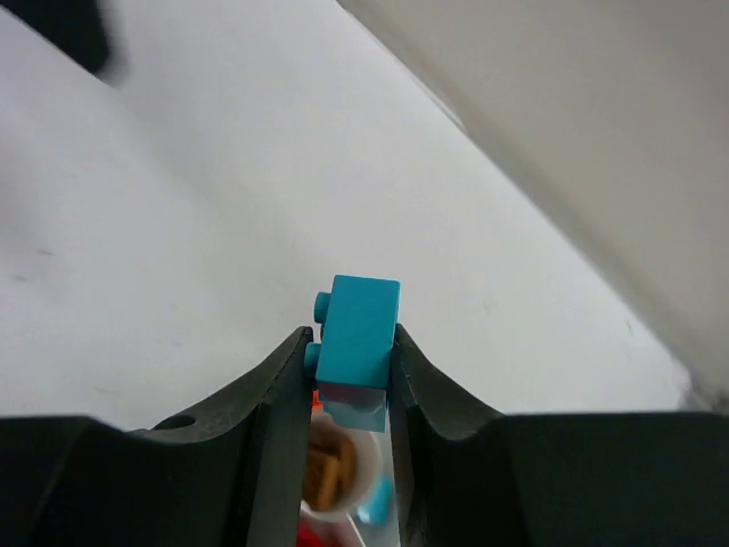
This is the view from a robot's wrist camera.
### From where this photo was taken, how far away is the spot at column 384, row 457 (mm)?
295

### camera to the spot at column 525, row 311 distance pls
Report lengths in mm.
540

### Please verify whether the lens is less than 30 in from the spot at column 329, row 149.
Yes

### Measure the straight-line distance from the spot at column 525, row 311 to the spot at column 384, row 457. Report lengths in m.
0.313

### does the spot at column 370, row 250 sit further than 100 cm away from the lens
No

